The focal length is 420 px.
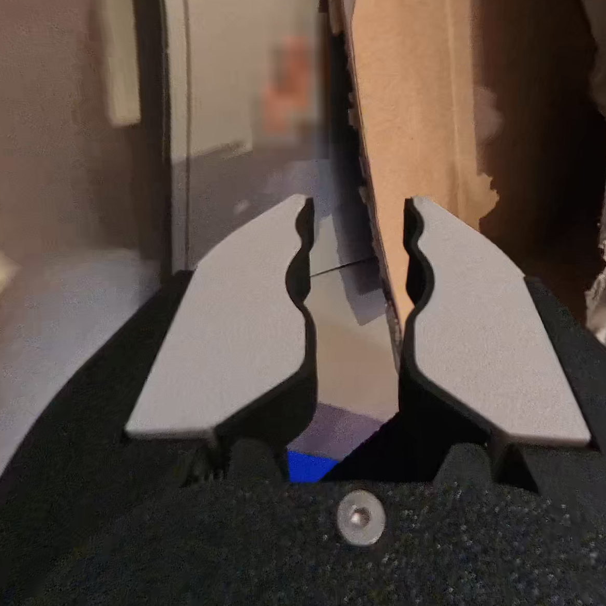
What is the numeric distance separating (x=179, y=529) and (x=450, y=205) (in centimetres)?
21.5

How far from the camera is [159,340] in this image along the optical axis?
0.274 feet

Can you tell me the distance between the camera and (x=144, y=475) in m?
0.066

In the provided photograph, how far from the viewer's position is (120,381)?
7.8 centimetres

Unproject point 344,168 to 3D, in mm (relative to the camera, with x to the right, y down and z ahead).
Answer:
(21, -67, 196)

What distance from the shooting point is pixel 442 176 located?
0.700ft

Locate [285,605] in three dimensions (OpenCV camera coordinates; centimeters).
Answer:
(-0.1, 3.0, 5.0)

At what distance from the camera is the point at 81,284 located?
0.586 ft

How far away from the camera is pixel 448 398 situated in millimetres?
69

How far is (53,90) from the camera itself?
14.6 cm

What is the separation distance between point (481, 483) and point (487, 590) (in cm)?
1.3

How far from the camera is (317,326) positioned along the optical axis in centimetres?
24.0

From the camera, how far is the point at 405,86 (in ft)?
0.573

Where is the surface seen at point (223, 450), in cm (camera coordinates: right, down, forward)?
(-1.1, 2.1, 7.1)

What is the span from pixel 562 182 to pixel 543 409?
0.287 m
